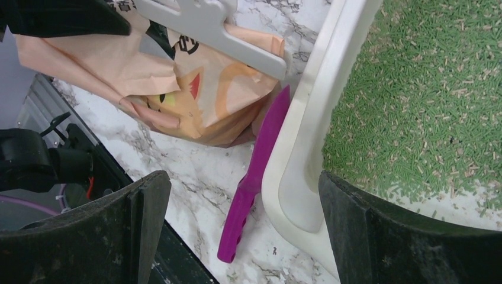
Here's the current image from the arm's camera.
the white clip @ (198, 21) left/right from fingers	left 3.6 cm
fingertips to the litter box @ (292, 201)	7.6 cm
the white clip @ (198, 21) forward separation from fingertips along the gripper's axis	11.5 cm
